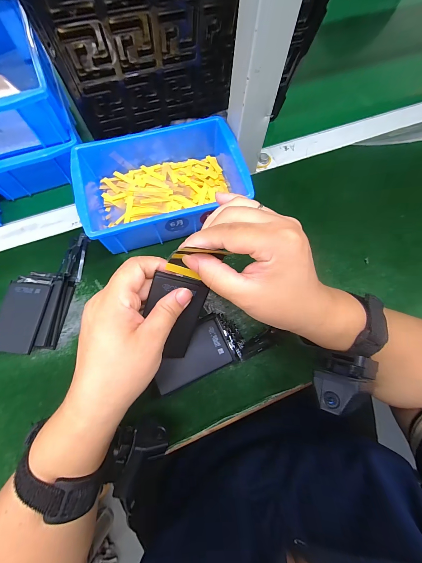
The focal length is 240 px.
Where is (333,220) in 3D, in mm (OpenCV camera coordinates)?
(173, -86, 338)

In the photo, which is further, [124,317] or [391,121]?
[391,121]

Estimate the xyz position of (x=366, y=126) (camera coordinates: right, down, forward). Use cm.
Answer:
(26.5, -26.4, 41.0)

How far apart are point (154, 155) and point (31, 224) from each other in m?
0.195

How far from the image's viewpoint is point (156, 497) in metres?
0.242

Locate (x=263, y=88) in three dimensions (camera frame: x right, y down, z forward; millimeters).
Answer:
(56, -206, 259)

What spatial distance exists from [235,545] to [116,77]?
1.474 feet

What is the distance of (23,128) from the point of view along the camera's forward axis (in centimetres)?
27.4

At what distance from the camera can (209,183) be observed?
340mm

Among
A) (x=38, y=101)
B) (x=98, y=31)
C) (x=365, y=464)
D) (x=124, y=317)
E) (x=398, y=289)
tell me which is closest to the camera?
(x=124, y=317)

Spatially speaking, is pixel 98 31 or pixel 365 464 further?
pixel 98 31

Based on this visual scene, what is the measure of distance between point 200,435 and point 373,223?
0.351 metres

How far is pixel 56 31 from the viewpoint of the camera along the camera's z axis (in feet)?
0.704

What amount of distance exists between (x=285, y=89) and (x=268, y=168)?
109 mm

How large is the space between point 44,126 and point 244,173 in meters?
0.238

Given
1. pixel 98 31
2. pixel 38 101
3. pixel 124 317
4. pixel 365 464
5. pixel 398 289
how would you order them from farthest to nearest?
pixel 398 289, pixel 38 101, pixel 98 31, pixel 365 464, pixel 124 317

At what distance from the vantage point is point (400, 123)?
1.368ft

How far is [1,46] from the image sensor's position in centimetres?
34.0

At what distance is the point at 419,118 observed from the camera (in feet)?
1.388

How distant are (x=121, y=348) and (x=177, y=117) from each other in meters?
0.334

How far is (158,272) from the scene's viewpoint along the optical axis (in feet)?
0.630

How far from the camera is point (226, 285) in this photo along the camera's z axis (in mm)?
164

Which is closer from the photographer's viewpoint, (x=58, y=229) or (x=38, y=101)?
(x=38, y=101)
